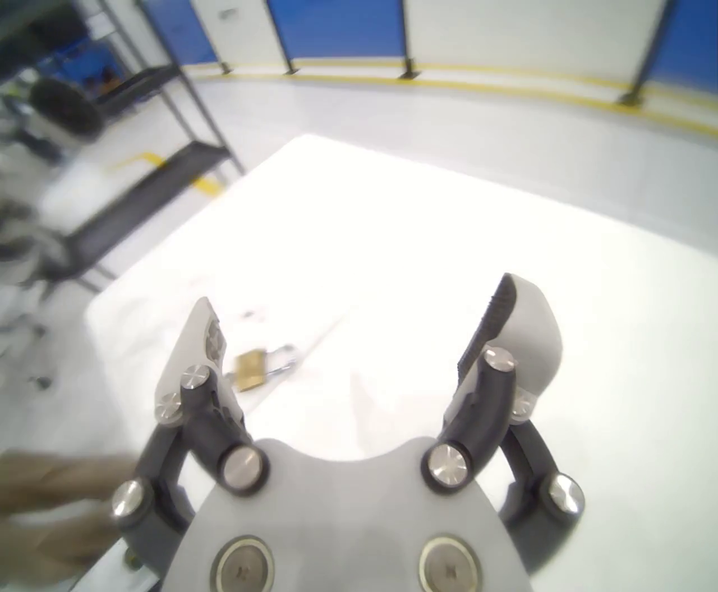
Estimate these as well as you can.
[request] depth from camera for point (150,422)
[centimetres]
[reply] 32.5
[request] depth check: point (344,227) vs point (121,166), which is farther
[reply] point (121,166)
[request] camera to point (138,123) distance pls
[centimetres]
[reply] 300.4
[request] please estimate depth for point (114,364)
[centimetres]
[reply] 39.1
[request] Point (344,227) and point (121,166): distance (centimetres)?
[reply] 312.0
